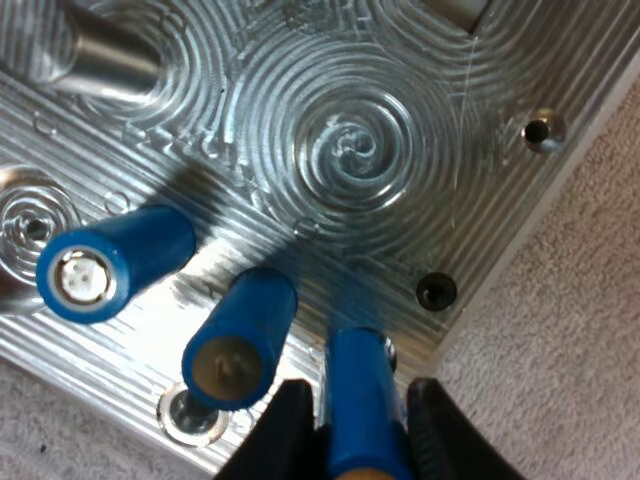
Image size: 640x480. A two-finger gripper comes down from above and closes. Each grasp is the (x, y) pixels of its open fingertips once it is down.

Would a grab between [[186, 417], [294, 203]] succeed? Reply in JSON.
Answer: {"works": true}

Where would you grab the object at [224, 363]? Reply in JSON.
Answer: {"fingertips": [[208, 435], [298, 195]]}

